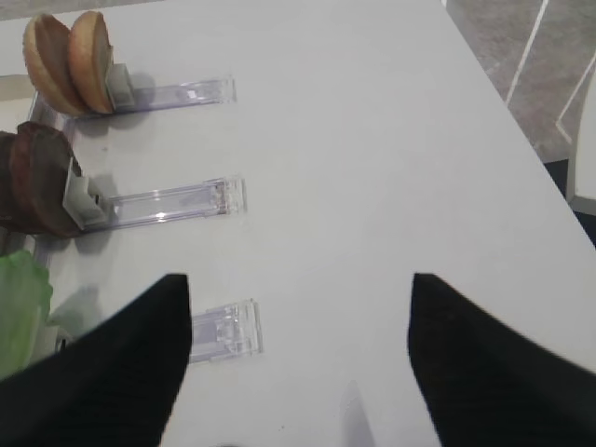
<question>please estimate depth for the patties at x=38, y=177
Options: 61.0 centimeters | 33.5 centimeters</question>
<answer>33.5 centimeters</answer>
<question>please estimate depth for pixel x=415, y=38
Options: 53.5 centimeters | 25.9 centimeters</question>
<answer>53.5 centimeters</answer>
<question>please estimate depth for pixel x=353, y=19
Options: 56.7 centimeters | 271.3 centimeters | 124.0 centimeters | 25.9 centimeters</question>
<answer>56.7 centimeters</answer>
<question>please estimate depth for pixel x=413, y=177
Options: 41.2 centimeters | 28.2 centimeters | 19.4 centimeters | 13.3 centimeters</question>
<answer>41.2 centimeters</answer>
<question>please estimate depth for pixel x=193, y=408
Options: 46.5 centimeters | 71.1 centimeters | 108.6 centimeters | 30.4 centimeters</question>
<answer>30.4 centimeters</answer>
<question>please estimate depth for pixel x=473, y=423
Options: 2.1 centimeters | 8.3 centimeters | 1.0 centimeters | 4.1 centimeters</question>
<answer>8.3 centimeters</answer>
